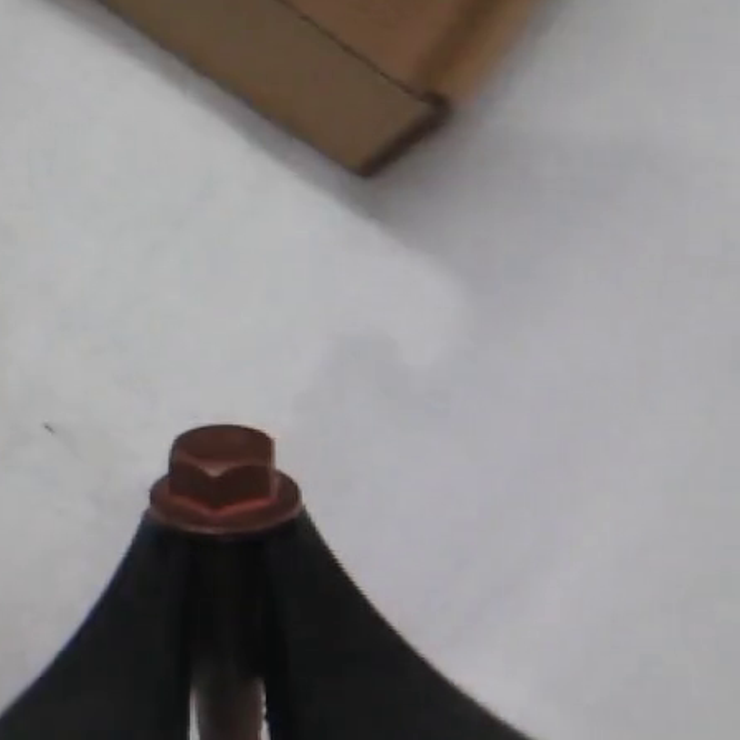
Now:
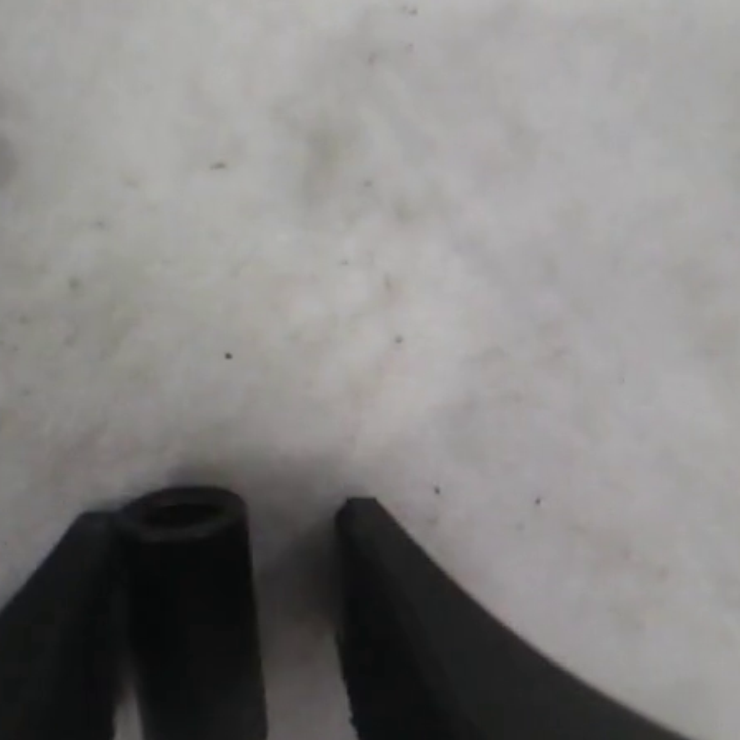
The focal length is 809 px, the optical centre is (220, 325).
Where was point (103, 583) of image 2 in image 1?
on the gripper
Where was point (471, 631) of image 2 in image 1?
on the gripper
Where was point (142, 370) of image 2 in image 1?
out of view
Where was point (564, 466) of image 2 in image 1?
out of view
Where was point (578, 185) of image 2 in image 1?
out of view
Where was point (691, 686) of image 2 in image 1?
out of view
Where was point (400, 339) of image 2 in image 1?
out of view
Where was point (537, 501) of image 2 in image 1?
out of view
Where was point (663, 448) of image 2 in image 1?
out of view
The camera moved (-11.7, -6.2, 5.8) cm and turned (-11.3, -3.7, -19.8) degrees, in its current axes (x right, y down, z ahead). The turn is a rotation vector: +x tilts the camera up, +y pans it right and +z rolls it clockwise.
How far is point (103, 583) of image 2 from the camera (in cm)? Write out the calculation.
Match in image 1: it moves with the camera, so can't triangulate
Depth ≈ 10.2 cm
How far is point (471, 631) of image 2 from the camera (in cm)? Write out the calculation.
Match in image 1: it moves with the camera, so can't triangulate
Depth ≈ 8.2 cm
